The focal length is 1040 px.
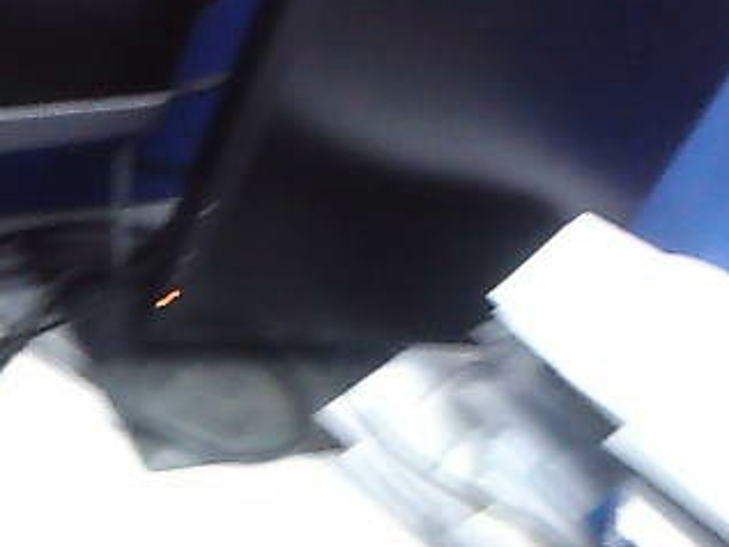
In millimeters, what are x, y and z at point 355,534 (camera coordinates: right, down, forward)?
(-4, 127, 503)

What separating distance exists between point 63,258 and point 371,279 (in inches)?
6.65

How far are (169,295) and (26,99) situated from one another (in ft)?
0.483

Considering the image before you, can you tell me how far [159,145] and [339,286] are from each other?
0.145m

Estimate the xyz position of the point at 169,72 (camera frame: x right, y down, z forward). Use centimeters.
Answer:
(-8.3, -8.6, 44.8)

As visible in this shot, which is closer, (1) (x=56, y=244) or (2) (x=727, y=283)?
(1) (x=56, y=244)

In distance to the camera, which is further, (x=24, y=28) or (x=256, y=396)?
(x=256, y=396)

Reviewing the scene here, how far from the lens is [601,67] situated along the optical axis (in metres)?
0.564

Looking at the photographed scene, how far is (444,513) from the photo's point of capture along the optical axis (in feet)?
1.725

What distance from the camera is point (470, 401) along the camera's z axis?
1.932 feet

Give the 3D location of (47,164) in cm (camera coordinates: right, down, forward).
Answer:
(-17.9, -6.2, 58.4)

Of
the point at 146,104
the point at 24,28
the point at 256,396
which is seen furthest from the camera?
the point at 256,396

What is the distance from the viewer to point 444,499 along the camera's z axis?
53.0 cm

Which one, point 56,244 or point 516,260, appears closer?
point 56,244

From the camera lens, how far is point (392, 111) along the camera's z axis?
496 mm

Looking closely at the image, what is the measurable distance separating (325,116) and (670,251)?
32.9cm

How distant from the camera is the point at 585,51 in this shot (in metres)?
0.549

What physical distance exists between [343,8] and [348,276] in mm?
159

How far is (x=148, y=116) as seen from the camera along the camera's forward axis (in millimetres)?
444

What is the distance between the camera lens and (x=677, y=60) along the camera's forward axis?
1.964 feet

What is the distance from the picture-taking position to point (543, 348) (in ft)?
1.612

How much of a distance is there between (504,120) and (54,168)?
252mm

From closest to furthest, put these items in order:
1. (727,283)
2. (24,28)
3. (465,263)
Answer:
(24,28) < (465,263) < (727,283)
